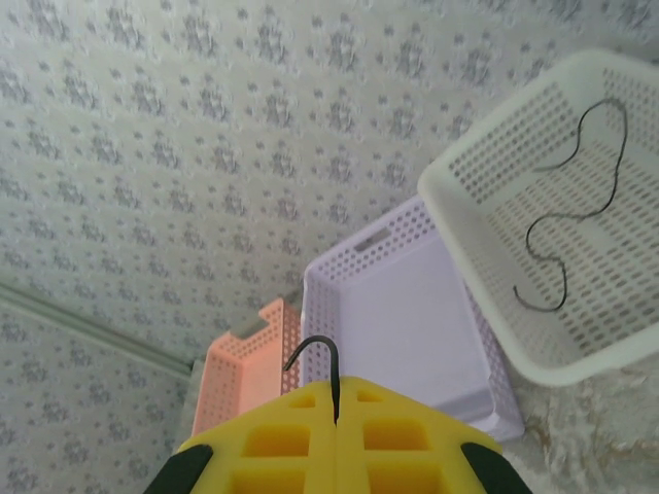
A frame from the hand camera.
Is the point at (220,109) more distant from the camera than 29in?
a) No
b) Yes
a) No
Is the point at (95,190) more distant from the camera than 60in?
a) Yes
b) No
b) No
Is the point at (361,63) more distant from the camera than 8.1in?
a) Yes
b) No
a) Yes
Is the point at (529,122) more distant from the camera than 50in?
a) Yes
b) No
b) No
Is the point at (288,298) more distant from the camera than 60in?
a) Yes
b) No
b) No
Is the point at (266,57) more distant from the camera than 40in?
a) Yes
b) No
b) No
